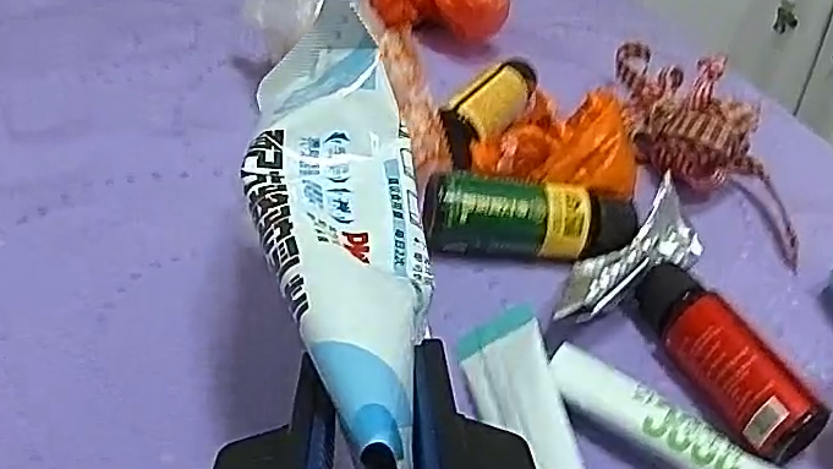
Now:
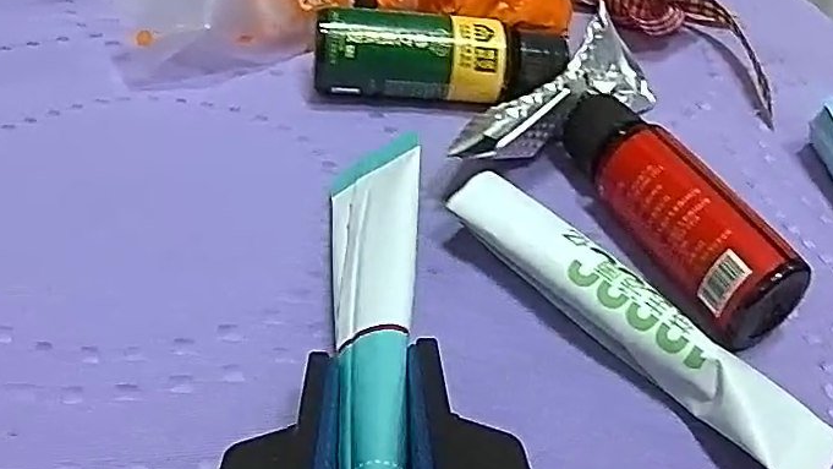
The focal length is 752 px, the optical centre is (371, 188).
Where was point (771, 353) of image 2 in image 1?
[801, 466]
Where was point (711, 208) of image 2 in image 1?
[758, 364]
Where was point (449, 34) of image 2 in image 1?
[544, 204]
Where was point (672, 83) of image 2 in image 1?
[715, 235]
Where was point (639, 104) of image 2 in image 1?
[691, 259]
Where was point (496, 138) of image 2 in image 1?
[590, 307]
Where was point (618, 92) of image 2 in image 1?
[678, 253]
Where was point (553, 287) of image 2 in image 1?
[641, 428]
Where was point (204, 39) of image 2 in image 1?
hidden
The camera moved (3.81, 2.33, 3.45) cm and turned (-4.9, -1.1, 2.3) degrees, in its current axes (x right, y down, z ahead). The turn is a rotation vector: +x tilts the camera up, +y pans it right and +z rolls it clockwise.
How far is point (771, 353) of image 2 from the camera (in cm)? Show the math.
Match in image 1: (801, 466)
Lens distortion: too large to triangulate
Depth ≈ 14.3 cm
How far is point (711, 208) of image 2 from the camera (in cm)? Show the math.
Match in image 1: (758, 364)
Lens distortion: too large to triangulate
Depth ≈ 14.7 cm
